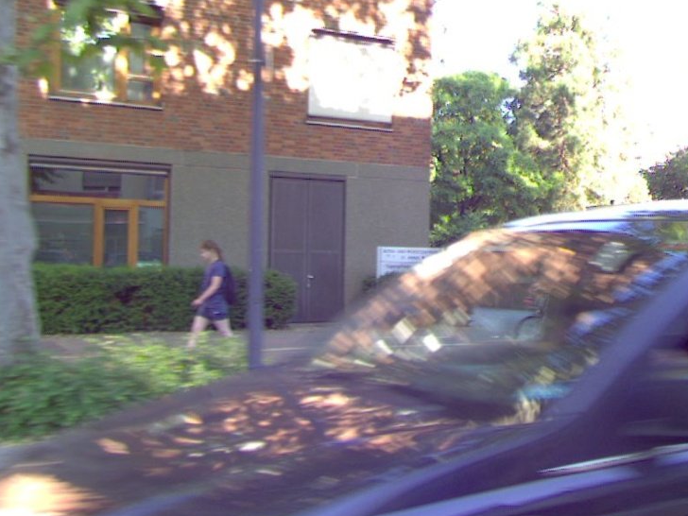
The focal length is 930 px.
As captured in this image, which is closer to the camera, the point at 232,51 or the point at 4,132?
the point at 4,132

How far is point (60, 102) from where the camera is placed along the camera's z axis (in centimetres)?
1801

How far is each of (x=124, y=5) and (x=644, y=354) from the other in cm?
426

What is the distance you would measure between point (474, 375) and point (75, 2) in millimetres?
4116

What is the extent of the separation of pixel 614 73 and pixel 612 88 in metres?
0.85

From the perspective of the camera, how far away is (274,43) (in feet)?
64.8

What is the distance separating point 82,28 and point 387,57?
1499 centimetres

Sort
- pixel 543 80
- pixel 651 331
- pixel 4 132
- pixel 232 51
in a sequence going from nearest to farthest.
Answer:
pixel 651 331 → pixel 4 132 → pixel 232 51 → pixel 543 80

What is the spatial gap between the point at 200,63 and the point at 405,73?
15.1 ft

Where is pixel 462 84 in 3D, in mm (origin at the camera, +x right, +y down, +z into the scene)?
(6211, -8555, 47421)

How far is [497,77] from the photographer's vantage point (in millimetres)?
47917

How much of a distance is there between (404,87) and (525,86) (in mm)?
25944

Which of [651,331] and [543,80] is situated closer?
[651,331]

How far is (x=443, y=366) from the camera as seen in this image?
3.01m

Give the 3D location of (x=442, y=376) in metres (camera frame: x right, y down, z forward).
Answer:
(0.32, 0.36, 2.91)

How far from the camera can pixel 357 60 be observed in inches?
804

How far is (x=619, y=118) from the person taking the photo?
47734 millimetres

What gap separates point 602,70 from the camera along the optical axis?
46253mm

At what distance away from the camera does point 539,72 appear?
46.5 metres

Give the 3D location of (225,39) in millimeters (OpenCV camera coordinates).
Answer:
(-2315, -4267, 19282)

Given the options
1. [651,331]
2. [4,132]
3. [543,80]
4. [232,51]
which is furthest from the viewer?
[543,80]

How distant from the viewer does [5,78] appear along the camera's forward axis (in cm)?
707
